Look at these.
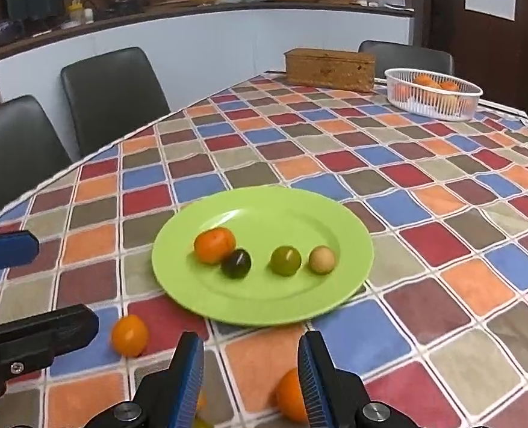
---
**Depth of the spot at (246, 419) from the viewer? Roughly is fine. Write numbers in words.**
nine inches

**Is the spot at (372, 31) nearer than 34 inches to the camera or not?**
no

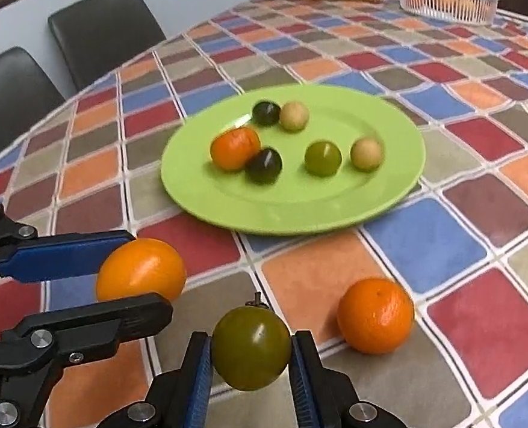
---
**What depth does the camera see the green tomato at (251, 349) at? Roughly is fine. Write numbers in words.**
four inches

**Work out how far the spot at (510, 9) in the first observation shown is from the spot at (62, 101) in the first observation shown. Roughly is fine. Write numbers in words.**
ninety-six inches

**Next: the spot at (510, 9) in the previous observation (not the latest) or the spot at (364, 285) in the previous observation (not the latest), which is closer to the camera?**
the spot at (364, 285) in the previous observation (not the latest)

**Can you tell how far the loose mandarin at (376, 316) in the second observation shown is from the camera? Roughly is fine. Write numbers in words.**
six inches

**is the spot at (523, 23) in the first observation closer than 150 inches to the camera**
yes

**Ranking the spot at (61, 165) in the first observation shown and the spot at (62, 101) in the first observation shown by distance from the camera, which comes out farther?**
the spot at (62, 101) in the first observation shown

